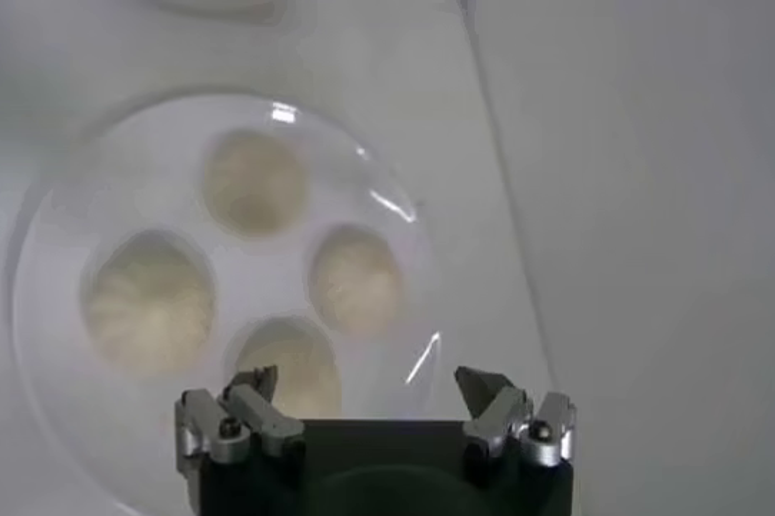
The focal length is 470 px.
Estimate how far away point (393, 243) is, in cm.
41.5
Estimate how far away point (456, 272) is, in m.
0.443
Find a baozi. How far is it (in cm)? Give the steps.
Pixel: (258, 183)
Edges: (202, 183), (306, 183)
Span in pixels = 306 − 202 = 104 px
Physical span ≈ 8.3 cm
Depth = focal length × physical span ÷ span in pixels = 470 × 8.3 ÷ 104 = 37.5 cm
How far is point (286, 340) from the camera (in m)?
0.357
